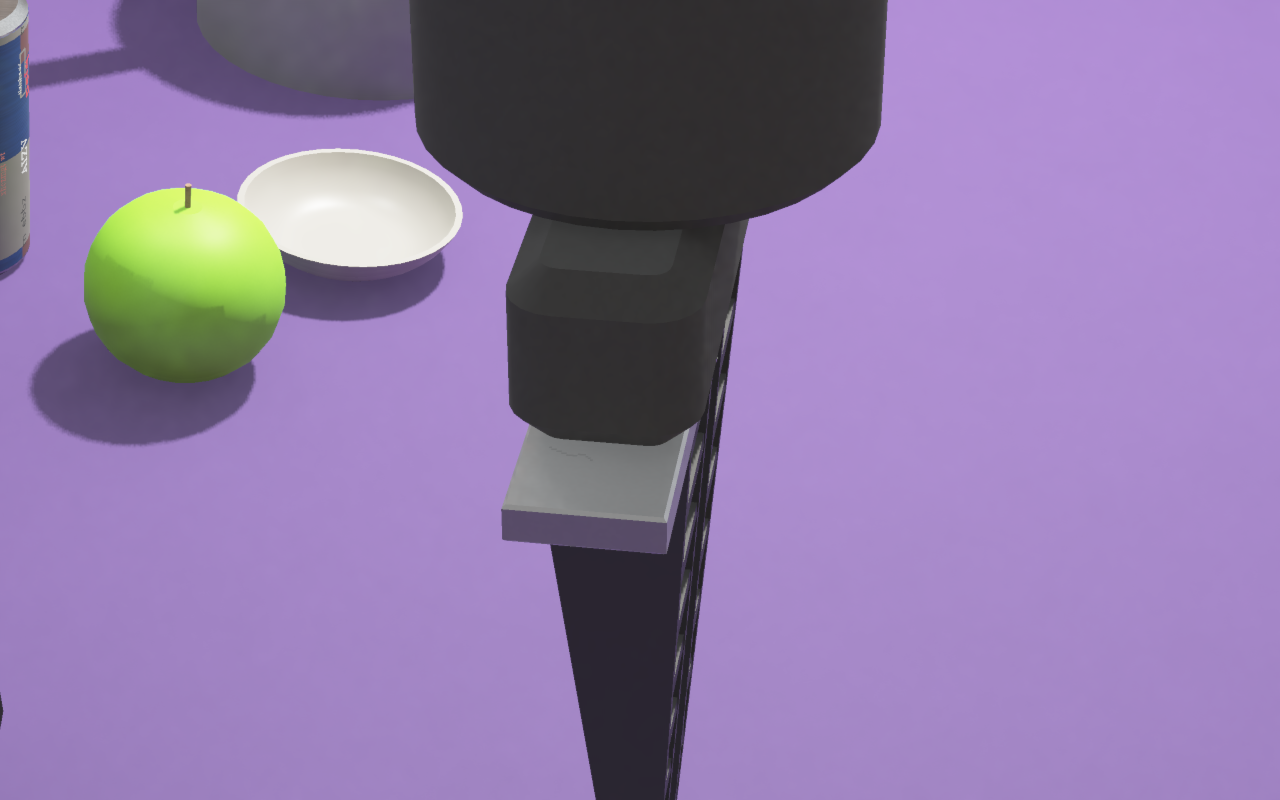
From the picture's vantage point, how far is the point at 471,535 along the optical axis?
3.401ft

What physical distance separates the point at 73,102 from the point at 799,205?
35.2cm

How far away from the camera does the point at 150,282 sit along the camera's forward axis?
3.432 feet

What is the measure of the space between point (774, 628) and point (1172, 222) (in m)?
0.404

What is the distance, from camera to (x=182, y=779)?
35.71 inches

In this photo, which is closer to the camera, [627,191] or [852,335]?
[627,191]

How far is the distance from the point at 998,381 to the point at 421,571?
29.9cm

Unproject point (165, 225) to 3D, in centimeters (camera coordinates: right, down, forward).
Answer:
(-18.9, -7.0, 105.5)

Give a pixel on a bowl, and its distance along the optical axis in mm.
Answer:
(352, 212), 1213 mm

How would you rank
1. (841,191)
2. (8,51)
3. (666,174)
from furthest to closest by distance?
(841,191) → (8,51) → (666,174)

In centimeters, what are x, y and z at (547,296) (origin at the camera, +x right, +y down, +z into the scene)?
(-1.2, -1.4, 35.2)

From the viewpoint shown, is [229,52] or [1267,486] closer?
[1267,486]

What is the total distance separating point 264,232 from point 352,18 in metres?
0.232

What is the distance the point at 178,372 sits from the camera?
1.067 m

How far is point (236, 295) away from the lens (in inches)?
41.55

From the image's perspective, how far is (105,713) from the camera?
929 millimetres

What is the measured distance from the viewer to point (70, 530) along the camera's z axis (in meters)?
1.008

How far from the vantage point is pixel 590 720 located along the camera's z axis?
41.8 cm
